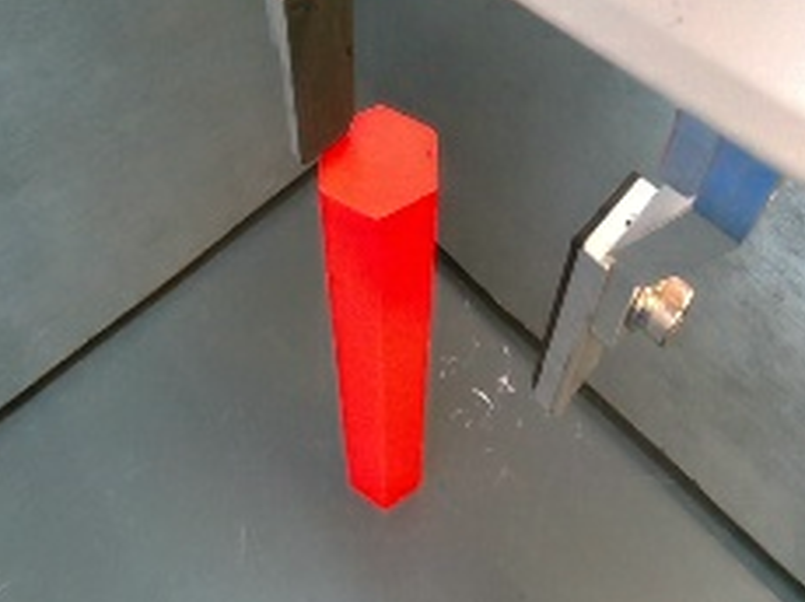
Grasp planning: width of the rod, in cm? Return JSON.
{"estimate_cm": 3.6}
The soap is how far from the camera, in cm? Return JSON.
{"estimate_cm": null}
